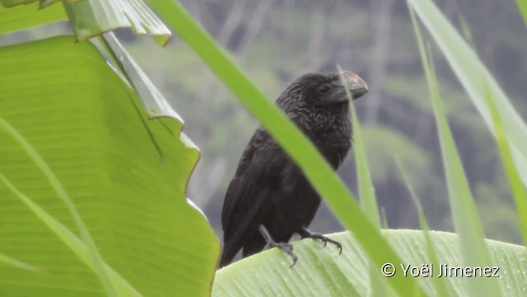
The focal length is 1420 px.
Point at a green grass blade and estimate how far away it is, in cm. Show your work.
Pixel: (364, 171)
Endpoints: (342, 80), (377, 227)
Size in the image = √((377 - 342)² + (227 - 80)²) = 151 px
Actual size ≈ 10.0 cm
Distance = focal length × actual size / size in the image = 1420 × 10.0 / 151 = 94.0 cm
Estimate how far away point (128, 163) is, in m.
1.239
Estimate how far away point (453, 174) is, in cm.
91.8
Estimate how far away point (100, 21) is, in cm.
113.8
